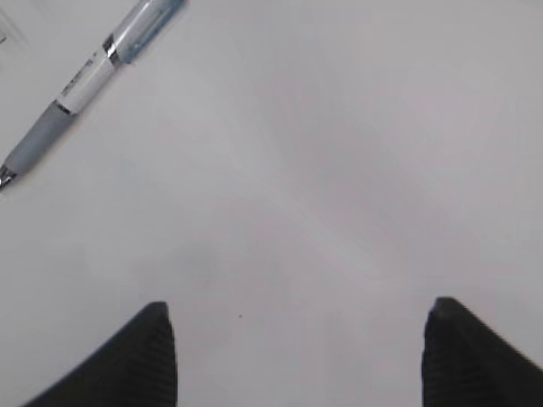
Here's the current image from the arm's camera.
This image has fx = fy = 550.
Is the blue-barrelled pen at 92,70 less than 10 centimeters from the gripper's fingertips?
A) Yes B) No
B
